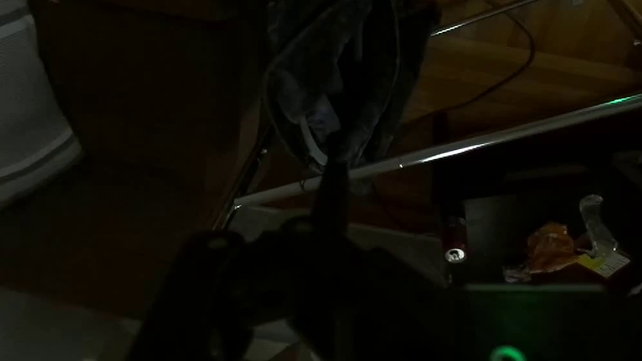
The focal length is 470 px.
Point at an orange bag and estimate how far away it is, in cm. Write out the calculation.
Pixel: (549, 248)
Edges: (549, 222), (552, 269)
Apparent size = sqrt((552 - 549)^2 + (269 - 222)^2) = 47 px
Physical size ≈ 12.3 cm
Distance from the camera = focal length * physical size / apparent size = 470 * 12.3 / 47 = 123.0 cm
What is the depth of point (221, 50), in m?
1.111
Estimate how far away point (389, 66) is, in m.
1.146
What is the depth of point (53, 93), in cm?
121.5
